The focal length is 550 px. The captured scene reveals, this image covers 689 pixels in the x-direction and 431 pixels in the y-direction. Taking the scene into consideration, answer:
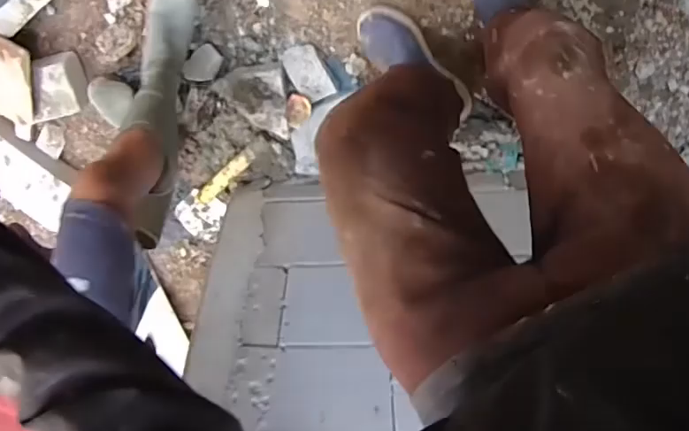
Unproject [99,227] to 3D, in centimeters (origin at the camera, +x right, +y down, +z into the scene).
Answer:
(-31.0, 2.7, 63.5)

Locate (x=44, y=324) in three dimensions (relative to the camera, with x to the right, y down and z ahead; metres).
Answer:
(-0.203, 0.080, 0.318)

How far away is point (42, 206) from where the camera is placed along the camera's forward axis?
1.290 m

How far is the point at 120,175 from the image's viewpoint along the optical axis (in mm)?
684

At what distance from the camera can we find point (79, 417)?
303mm

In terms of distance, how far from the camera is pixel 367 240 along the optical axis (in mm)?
548

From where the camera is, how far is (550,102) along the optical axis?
51.3 centimetres

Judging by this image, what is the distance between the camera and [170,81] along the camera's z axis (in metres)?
0.951

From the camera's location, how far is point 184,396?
14.35 inches

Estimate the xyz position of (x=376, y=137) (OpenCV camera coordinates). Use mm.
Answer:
(35, -83, 578)

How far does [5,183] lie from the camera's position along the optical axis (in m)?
1.302

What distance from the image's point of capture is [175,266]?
1.532 metres
